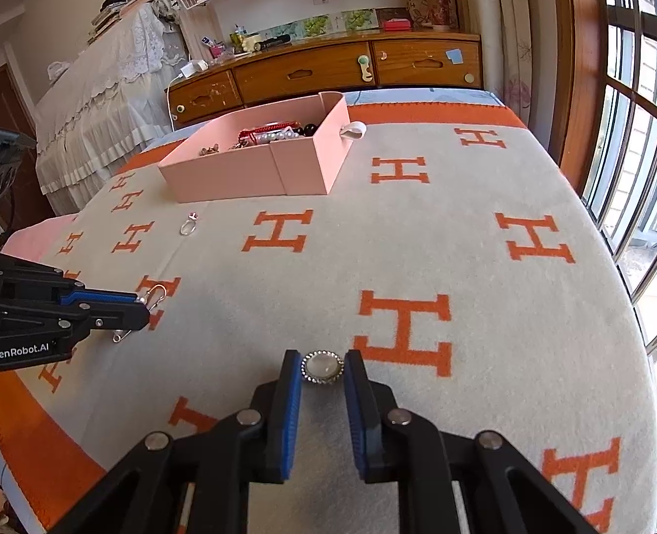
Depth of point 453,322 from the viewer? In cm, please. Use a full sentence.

The distance from the camera to point 453,322 is 13.6 centimetres.

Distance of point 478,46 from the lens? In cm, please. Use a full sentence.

Looking through the camera, point 478,46 is about 64.0 centimetres away.

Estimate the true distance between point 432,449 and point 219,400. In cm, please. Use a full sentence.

From point 432,449 to point 219,400 it is 10.8 centimetres.

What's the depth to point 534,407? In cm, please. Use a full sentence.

The depth of point 534,407 is 9.7 centimetres.

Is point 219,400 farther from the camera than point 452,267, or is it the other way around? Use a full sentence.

As for point 219,400 and point 452,267, the farther away is point 452,267.

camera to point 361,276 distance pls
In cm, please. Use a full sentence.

Point 361,276 appears at a camera distance of 16.8 centimetres.

